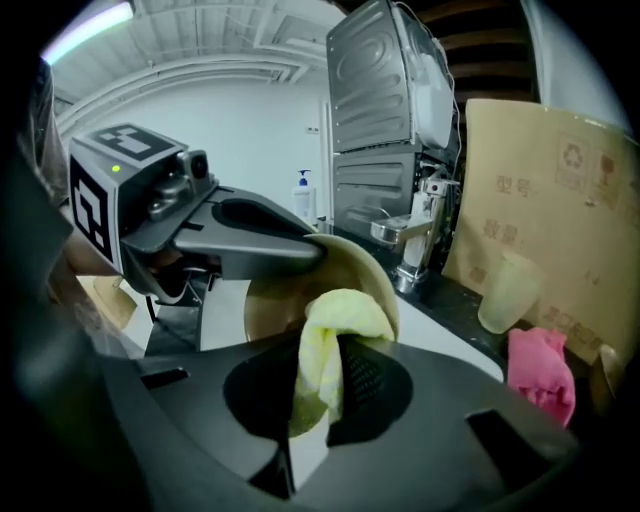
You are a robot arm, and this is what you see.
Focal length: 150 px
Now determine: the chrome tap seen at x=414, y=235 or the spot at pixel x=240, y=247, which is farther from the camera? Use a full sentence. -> Comparing how far the chrome tap seen at x=414, y=235 and the spot at pixel x=240, y=247 are from the camera, the farther is the chrome tap seen at x=414, y=235.
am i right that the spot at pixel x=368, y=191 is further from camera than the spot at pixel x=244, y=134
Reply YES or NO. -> NO
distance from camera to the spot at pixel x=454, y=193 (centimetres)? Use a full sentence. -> The spot at pixel x=454, y=193 lies at roughly 61.0 cm from the camera.
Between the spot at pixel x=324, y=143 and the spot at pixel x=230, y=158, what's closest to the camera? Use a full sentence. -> Of the spot at pixel x=324, y=143 and the spot at pixel x=230, y=158, the camera is closer to the spot at pixel x=230, y=158.
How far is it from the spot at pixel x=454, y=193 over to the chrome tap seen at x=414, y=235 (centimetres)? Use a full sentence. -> Taking depth into account, the spot at pixel x=454, y=193 and the chrome tap seen at x=414, y=235 are 79.1 cm apart.
